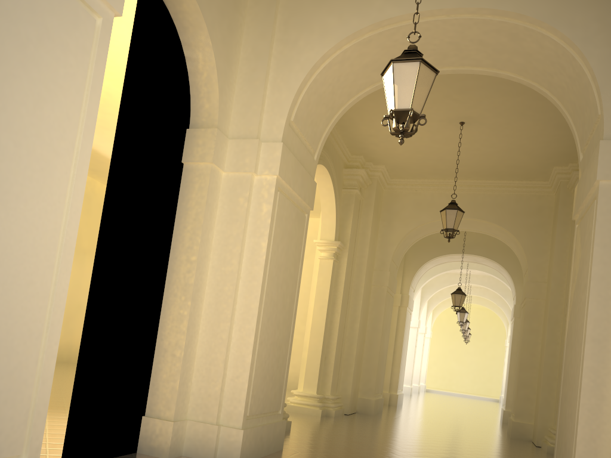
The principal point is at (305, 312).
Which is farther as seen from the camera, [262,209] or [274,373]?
[274,373]

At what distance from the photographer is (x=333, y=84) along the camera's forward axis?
281 inches

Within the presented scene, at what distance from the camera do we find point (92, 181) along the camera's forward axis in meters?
18.9

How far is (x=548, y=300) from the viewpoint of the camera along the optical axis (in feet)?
41.6

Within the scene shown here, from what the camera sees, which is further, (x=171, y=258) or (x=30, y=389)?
(x=171, y=258)

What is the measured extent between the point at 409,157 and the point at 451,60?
5926mm

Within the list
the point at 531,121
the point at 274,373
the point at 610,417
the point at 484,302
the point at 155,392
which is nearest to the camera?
the point at 610,417

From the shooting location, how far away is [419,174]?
14056 mm

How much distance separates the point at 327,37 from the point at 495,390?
3567 cm

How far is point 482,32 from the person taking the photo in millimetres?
6401

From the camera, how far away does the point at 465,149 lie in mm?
12150

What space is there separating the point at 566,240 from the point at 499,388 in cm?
2797

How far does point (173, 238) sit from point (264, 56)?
262 centimetres

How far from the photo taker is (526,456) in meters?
10.2

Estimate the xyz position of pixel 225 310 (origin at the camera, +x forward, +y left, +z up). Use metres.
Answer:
(6.43, 0.98, 0.02)

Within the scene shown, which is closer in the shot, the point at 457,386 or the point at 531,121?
the point at 531,121

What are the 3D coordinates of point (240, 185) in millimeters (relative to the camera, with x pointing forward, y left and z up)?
(6570, 814, 1592)

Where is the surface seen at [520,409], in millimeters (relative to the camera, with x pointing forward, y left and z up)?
(13143, -5411, -2443)

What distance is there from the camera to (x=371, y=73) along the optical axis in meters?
7.33

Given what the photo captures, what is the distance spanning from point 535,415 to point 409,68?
10.7 meters

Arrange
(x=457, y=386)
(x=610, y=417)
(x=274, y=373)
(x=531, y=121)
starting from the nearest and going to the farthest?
(x=610, y=417) → (x=274, y=373) → (x=531, y=121) → (x=457, y=386)

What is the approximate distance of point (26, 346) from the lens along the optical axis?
3.19 meters

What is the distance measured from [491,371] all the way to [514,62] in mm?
34381
